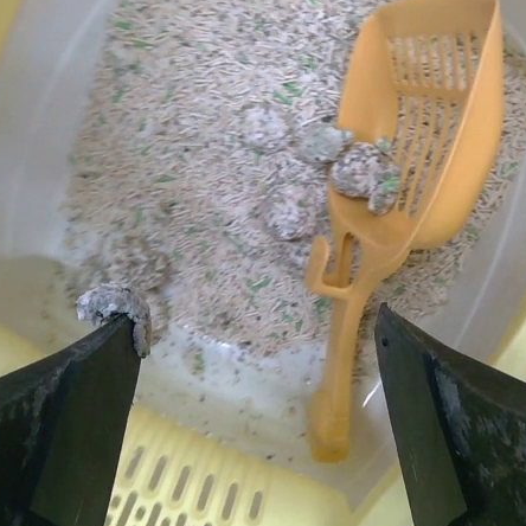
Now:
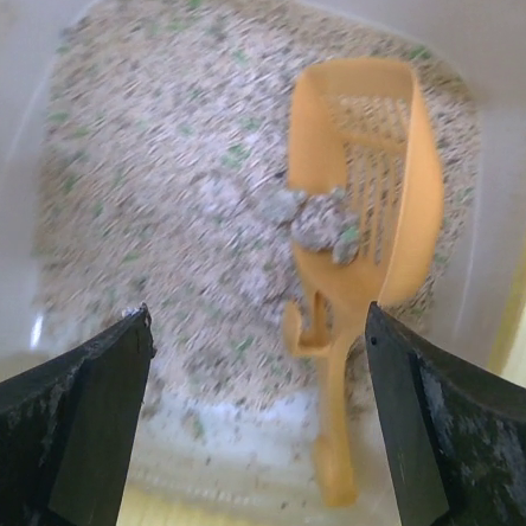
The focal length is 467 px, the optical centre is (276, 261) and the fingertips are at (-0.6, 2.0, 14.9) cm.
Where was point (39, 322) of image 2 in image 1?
[62, 230]
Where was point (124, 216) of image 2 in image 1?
[167, 135]
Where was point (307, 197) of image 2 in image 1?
[353, 140]
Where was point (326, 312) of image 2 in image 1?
[353, 253]
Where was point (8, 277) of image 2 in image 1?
[41, 178]
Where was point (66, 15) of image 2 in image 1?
out of view
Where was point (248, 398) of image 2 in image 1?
[254, 341]
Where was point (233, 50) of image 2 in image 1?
out of view
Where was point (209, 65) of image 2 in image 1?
out of view
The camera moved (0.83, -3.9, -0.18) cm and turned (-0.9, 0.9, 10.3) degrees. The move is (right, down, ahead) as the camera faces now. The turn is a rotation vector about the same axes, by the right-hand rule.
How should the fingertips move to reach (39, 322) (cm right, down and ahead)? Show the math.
Match in image 1: (62, 230)
Lens distortion: small
With the camera's turn undone = (62, 230) rotated by (0.9, -0.9, -10.3) degrees = (50, 262)
Parallax in y = 262 - 322 = -60 px
Pixels from centre = 262 - 261 = 1 px
Depth = (focal length · move down - pixels from centre · move ahead) / parallax = (467 · (-3.9) - 1 · (-0.18)) / (-60) = (-1821.3 - (-0.18)) / (-60) = -1821.12 / (-60) = 30.4 cm
Right of the camera ≈ -15.7 cm
Down from the camera ≈ 4.0 cm
Offset = (right, down, depth) - fingertips = (-15.7, 4.0, 30.4) - (-0.6, 2.0, 14.9) = (-15.1, 2.0, 15.5) cm
Would the fingertips close on that exact spot? no
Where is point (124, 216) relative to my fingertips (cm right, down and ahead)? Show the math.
Match in image 1: (167, 135)
Lens distortion: small
With the camera's turn undone = (167, 135) rotated by (0.9, -0.9, -10.3) degrees = (137, 149)
Parallax in y = 149 - 216 = -67 px
Pixels from centre = 149 - 261 = -112 px
Depth = (focal length · move down - pixels from centre · move ahead) / parallax = (467 · (-3.9) - (-112) · (-0.18)) / (-67) = (-1821.3 - 20.16) / (-67) = -1841.46 / (-67) = 27.5 cm
Right of the camera = (x - centre x) · depth / focal length = (124 - 276) · 27.5 / 467 = -9.0 cm
Down from the camera = (y - centre y) · depth / focal length = (216 - 261) · 27.5 / 467 = -2.6 cm
Offset = (right, down, depth) - fingertips = (-9.0, -2.6, 27.5) - (-0.6, 2.0, 14.9) = (-8.4, -4.6, 12.6) cm
Would the fingertips close on that exact spot? no
